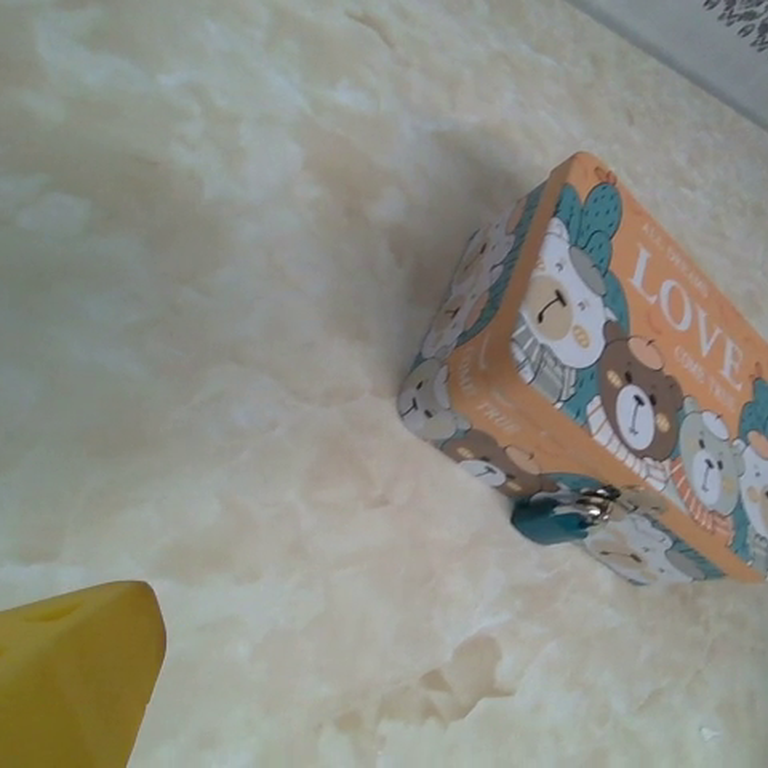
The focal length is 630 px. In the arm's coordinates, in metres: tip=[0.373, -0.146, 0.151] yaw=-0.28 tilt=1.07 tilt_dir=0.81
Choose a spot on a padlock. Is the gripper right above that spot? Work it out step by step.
Padlock: at (560, 516)
Going straight down, the gripper lands at: (184, 645)
Error right in the image ≈ 0.135 m
Error up in the image ≈ 0.055 m
Image right, in the arm's axes = (cos(yaw), sin(yaw)) = (cos(-0.28), sin(-0.28)) = (0.961, -0.276)
Image up, in the arm's axes = (-sin(yaw), cos(yaw)) = (0.276, 0.961)
Move = error right × image right + error up × image up = 0.135 × (0.961, -0.276) + 0.055 × (0.276, 0.961) = (0.145, 0.016) m
Goal = tip + move = (0.373, -0.146) + (0.145, 0.016) = (0.518, -0.130) m
Distance to move = √(0.145² + 0.016²) = 0.146 m
Lined up (within 0.02 m)? 0.146 ≥ 0.02, so no
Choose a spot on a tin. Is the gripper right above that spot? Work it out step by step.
Tin: at (608, 368)
Going straight down, the gripper lands at: (184, 645)
Error right in the image ≈ 0.111 m
Error up in the image ≈ 0.099 m
Image right, in the arm's axes = (cos(yaw), sin(yaw)) = (cos(-0.28), sin(-0.28)) = (0.961, -0.276)
Image up, in the arm's axes = (-sin(yaw), cos(yaw)) = (0.276, 0.961)
Move = error right × image right + error up × image up = 0.111 × (0.961, -0.276) + 0.099 × (0.276, 0.961) = (0.134, 0.065) m
Goal = tip + move = (0.373, -0.146) + (0.134, 0.065) = (0.507, -0.081) m
Distance to move = √(0.134² + 0.065²) = 0.149 m
Lined up (within 0.02 m)? 0.149 ≥ 0.02, so no
